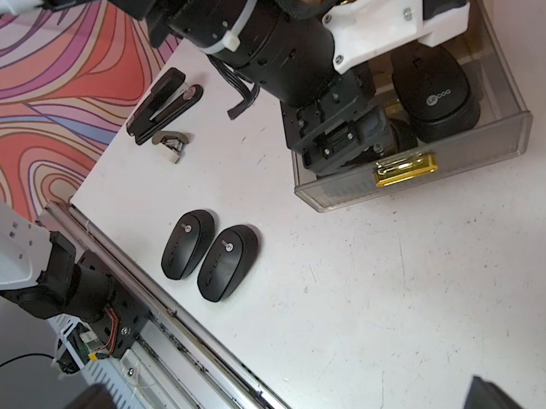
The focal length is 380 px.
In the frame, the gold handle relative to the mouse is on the right.
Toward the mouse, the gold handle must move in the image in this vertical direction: down.
